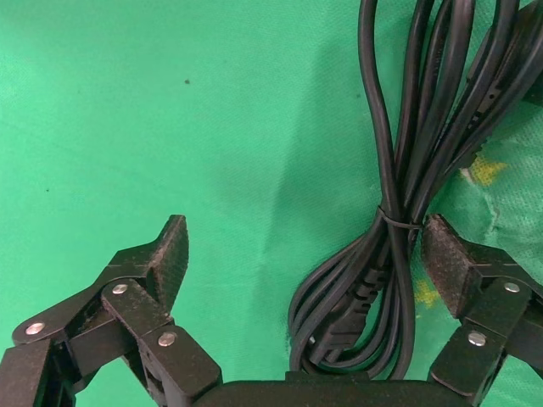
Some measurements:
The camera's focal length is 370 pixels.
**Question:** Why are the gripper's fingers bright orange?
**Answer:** They aren't orange; they're black.

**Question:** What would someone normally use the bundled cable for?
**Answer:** It is normally used to connect a device to electrical power.

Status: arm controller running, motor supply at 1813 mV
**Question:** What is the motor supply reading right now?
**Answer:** 1813 mV

**Question:** how far away is the coil at (398, 212) from the point at (210, 330)
Report lengths in centimeters. Leave out the unit.
**Answer:** 14

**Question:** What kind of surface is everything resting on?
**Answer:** A green cloth

